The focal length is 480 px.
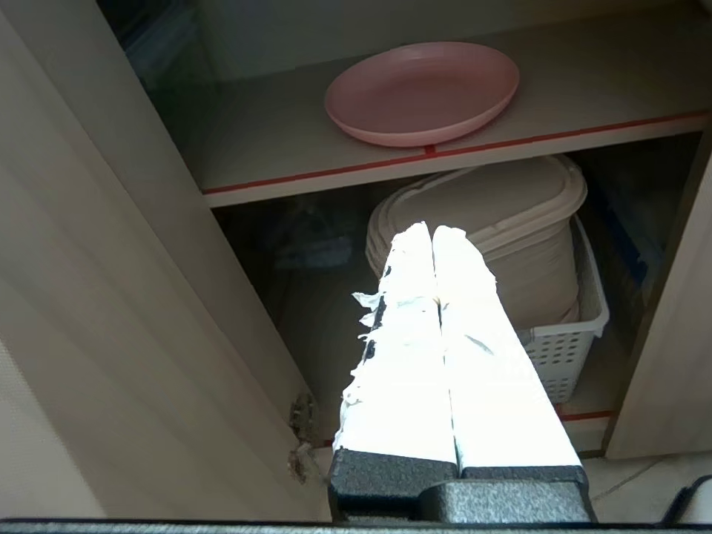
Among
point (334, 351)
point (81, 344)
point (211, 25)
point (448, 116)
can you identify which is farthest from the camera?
point (334, 351)

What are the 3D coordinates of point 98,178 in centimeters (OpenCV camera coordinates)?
(-16.9, -5.8, 32.9)

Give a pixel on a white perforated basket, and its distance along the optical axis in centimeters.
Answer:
(568, 348), 57.2 centimeters

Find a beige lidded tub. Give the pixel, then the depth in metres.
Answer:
(509, 231), 0.490 metres

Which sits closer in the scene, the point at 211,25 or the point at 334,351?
the point at 211,25

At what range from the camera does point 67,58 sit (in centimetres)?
31.6

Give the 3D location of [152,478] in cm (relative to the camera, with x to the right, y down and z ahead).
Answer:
(-14.3, 14.9, 34.6)

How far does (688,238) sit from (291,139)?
14.89 inches

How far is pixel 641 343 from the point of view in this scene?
45.3 centimetres

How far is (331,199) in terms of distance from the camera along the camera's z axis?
3.367ft

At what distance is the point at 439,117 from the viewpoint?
47.7cm

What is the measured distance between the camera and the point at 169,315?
387 millimetres

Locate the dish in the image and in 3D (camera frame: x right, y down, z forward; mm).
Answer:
(422, 93), at (74, -191, 524)

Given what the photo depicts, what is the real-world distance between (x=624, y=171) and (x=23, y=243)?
69.9 cm

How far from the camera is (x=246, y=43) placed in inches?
25.28

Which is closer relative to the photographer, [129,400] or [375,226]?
[129,400]

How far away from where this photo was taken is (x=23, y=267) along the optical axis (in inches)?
10.56

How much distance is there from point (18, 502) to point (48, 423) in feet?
0.13

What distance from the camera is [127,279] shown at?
1.133ft

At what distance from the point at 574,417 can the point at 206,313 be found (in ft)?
1.61
